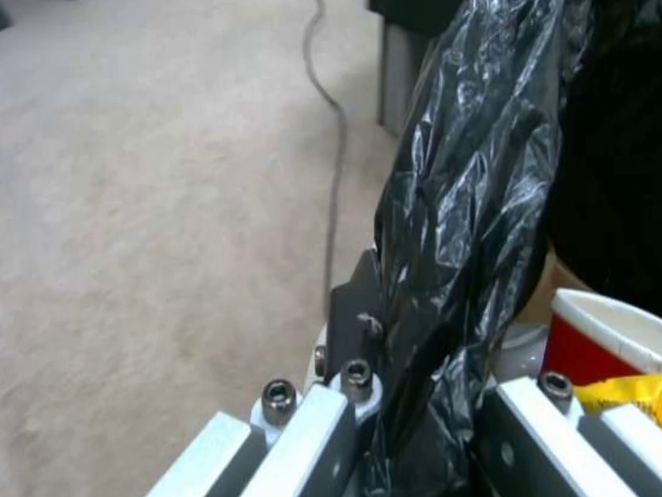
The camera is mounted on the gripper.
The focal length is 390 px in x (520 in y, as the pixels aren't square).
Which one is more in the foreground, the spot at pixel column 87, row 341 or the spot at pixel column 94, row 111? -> The spot at pixel column 87, row 341 is nearer.
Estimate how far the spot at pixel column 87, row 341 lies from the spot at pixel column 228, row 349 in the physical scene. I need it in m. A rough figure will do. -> The distance is about 0.21 m.
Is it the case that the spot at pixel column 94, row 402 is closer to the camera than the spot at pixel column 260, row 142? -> yes
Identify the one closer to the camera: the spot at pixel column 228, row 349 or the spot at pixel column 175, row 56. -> The spot at pixel column 228, row 349 is in front.
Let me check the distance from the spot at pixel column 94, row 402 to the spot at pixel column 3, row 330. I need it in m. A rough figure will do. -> Looks like 0.20 m.
